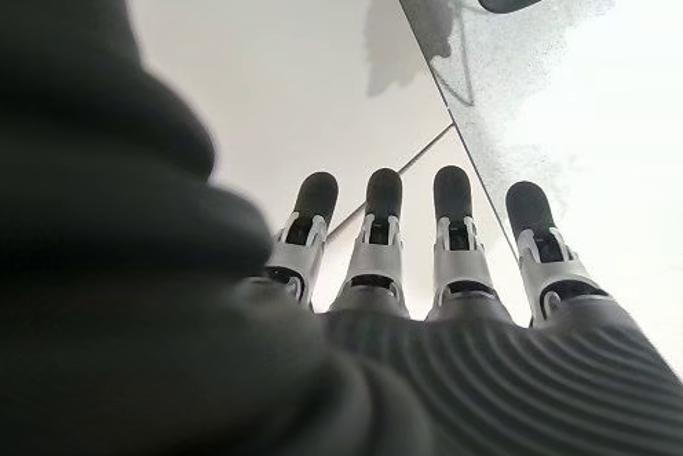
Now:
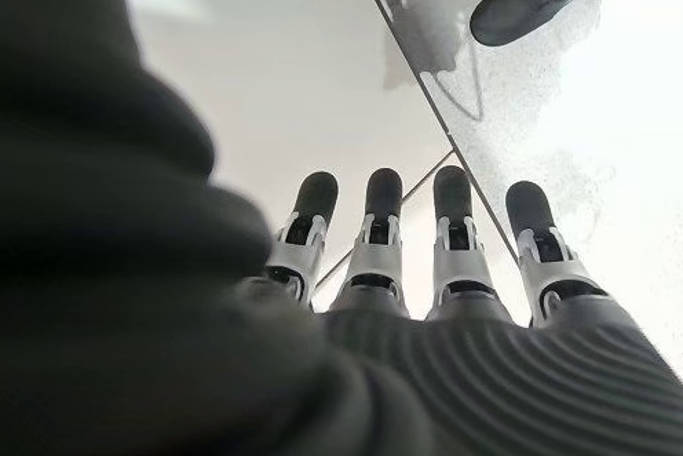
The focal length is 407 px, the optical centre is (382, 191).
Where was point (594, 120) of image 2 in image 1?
[597, 102]
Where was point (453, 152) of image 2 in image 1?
[451, 127]
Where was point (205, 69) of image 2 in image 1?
[195, 12]
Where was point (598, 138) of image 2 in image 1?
[600, 121]
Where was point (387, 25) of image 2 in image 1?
out of view
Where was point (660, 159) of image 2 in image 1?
[660, 146]
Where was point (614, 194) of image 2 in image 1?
[611, 180]
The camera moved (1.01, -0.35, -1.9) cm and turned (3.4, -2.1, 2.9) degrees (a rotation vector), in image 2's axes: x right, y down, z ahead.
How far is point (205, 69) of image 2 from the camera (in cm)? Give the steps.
Match in image 1: (195, 12)
Lens distortion: small
With the camera's turn undone = (195, 12) rotated by (-3.4, 2.1, -2.9) degrees = (209, 52)
Parallax in y = 52 - 69 = -17 px
Pixels from centre = 52 - 191 = -139 px
Depth = (focal length × move down - pixels from centre × move ahead) / parallax = (407 × (-0.35) - (-139) × (-1.9)) / (-17) = (-142.45 - 264.1) / (-17) = -406.55 / (-17) = 23.9 cm
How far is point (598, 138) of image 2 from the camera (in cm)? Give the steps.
Match in image 1: (600, 121)
Lens distortion: small
With the camera's turn undone = (600, 121) rotated by (-3.4, 2.1, -2.9) degrees = (614, 133)
Parallax in x = 614 - 598 = 16 px
Pixels from centre = 614 - 382 = 232 px
Depth = (focal length × move right - pixels from centre × move ahead) / parallax = (407 × 1.01 - 232 × (-1.9)) / 16 = (411.07 - (-440.8)) / 16 = 851.87 / 16 = 53.2 cm
